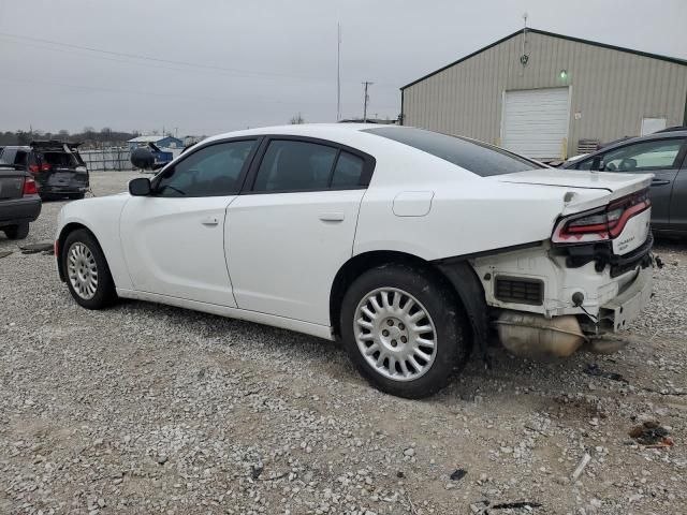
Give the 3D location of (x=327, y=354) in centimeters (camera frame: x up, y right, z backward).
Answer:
(-68, -11, -382)

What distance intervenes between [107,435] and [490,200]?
2.29 meters

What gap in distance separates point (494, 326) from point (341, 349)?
138 centimetres

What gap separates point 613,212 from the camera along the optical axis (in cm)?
263

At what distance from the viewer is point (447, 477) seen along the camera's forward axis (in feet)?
7.98

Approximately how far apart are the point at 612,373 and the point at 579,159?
13.7ft

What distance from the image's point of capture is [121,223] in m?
4.46

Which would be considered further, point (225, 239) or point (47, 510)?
point (225, 239)

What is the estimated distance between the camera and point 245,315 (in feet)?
12.5

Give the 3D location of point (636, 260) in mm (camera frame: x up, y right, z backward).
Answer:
(-14, 1567, -2928)

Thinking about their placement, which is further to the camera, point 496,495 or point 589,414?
point 589,414

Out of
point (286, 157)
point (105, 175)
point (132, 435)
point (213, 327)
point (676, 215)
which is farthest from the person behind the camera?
point (105, 175)

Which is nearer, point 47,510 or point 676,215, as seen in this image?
point 47,510

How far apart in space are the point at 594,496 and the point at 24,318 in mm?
4623

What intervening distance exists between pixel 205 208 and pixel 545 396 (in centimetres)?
253

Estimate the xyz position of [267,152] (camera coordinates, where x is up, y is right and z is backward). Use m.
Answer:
(0.71, -0.51, -3.72)

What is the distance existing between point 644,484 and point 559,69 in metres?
21.1

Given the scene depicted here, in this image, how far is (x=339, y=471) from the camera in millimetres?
2504

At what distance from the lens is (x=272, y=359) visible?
3.74m

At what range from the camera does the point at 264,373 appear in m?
3.53

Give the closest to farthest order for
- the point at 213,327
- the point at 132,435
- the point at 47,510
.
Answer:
the point at 47,510, the point at 132,435, the point at 213,327

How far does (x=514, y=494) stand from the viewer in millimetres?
2309

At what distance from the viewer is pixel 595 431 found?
9.04ft
